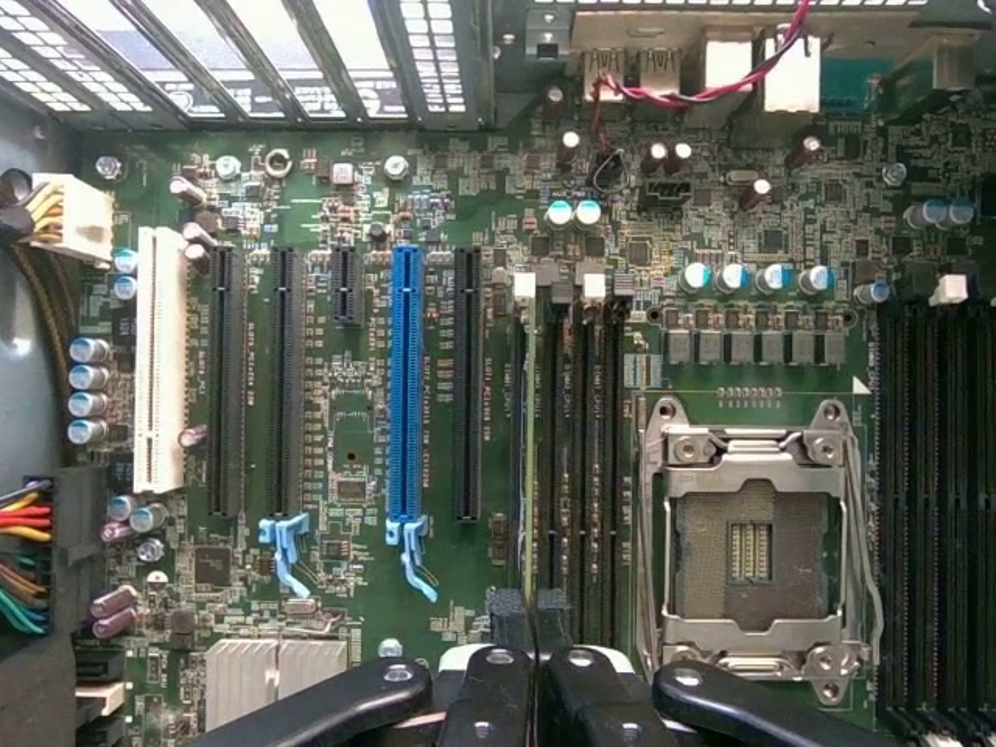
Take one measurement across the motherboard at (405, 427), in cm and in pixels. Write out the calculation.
Actual size ≈ 30.8 cm
Opposite edges: (72, 436), (984, 413)
Apparent size = √((984 − 72)² + (436 − 413)²) = 912 px
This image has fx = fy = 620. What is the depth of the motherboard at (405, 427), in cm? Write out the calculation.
Distance = focal length × actual size ÷ apparent size = 620 × 30.8 ÷ 912 = 20.9 cm
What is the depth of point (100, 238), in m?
0.20
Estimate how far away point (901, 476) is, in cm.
20.6
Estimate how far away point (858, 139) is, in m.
0.21
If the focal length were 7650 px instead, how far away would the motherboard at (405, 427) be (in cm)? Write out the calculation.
Distance = focal length × actual size ÷ apparent size = 7650 × 30.8 ÷ 912 = 258.4 cm
